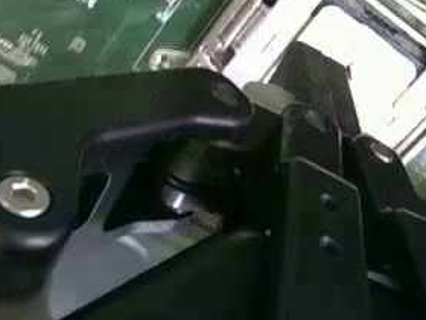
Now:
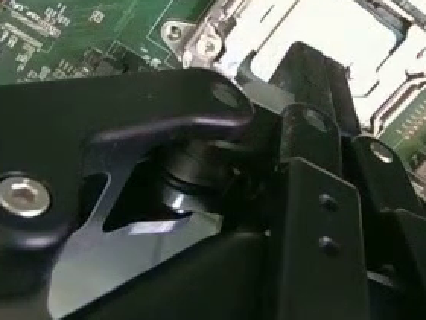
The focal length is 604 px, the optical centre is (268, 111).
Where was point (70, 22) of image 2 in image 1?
[48, 50]
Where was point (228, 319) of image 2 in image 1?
on the gripper
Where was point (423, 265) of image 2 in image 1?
on the gripper
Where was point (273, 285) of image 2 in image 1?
on the gripper
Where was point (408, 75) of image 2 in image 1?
out of view
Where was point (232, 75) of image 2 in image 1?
hidden
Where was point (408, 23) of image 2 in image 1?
out of view
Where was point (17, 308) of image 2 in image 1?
on the gripper
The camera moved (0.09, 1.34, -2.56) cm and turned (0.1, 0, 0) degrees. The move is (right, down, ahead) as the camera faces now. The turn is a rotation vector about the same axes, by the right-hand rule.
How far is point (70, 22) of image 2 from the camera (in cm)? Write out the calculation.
In image 1: (48, 50)
Lens distortion: small
With the camera's turn undone = (48, 50) rotated by (-0.1, 0, 0) degrees = (48, 51)
Disparity in y = 51 - 22 = 29 px
Pixels from centre = 51 - 111 = -60 px
Depth = (focal length * move down - pixels from centre * move ahead) / disparity = (604 * 1.34 - (-60) * (-2.56)) / 29 = (809.36 - 153.6) / 29 = 655.76 / 29 = 22.6 cm
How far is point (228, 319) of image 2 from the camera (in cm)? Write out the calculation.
In image 1: it moves with the camera, so can't triangulate
Depth ~ 7.3 cm
